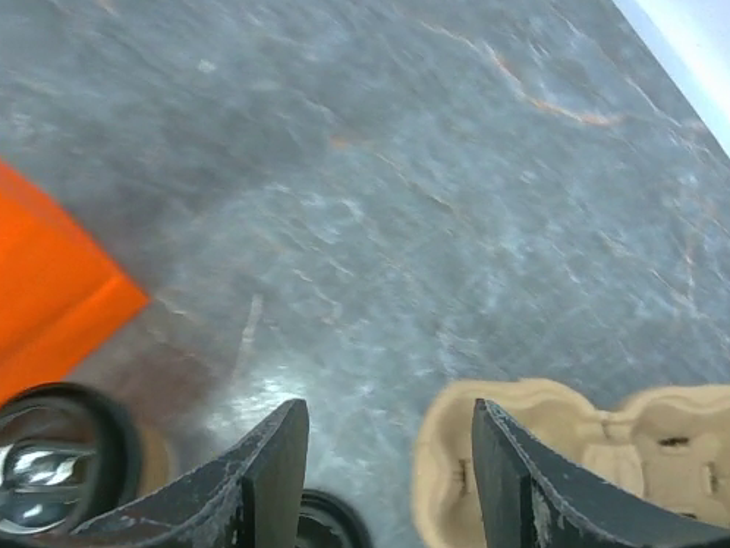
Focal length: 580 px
> What is the Euclidean distance from the gripper fingertips to the pulp cup carrier at 620,444? Measure in mm.
Roughly 217 millimetres.
